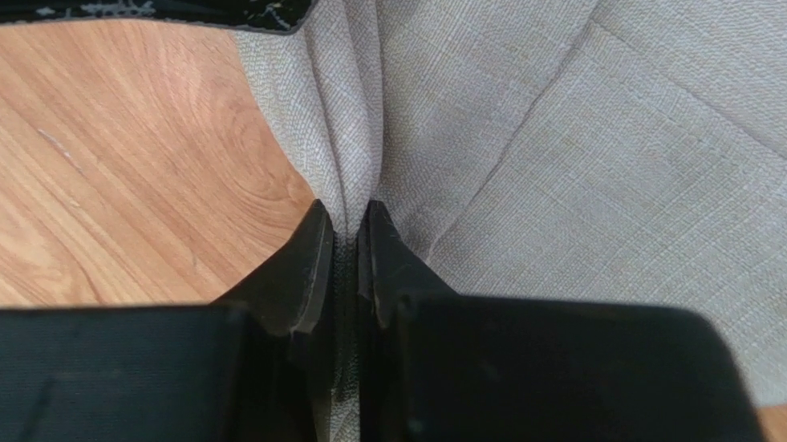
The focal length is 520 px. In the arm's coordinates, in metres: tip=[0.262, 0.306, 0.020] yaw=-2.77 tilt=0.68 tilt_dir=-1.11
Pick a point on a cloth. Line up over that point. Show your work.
Cloth: pixel (566, 74)
Where the gripper would land: (345, 206)
Offset right in the picture ~ 0.061 m
Offset up in the picture ~ 0.039 m
Picture right, in the arm's axes = (cos(yaw), sin(yaw)) = (cos(-2.77), sin(-2.77)) = (-0.932, -0.363)
Picture up, in the arm's axes = (-sin(yaw), cos(yaw)) = (0.363, -0.932)
Move = offset right * picture right + offset up * picture up = 0.061 * (-0.932, -0.363) + 0.039 * (0.363, -0.932) = (-0.043, -0.058) m
Target = tip + move = (0.262, 0.306) + (-0.043, -0.058) = (0.219, 0.248) m
Distance to move = sqrt((-0.043)**2 + (-0.058)**2) = 0.072 m
Lined up already (within 0.02 m)? 0.072 >= 0.02, so no
